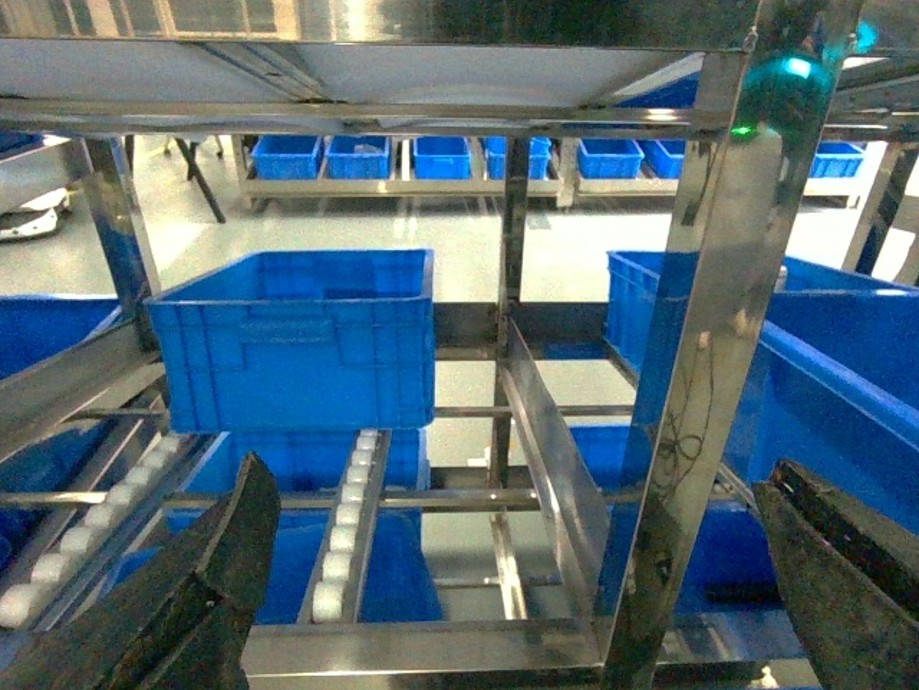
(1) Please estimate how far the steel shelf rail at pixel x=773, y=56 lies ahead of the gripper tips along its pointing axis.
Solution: Roughly 15.7 cm.
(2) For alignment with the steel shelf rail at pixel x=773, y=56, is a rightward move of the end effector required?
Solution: Yep.
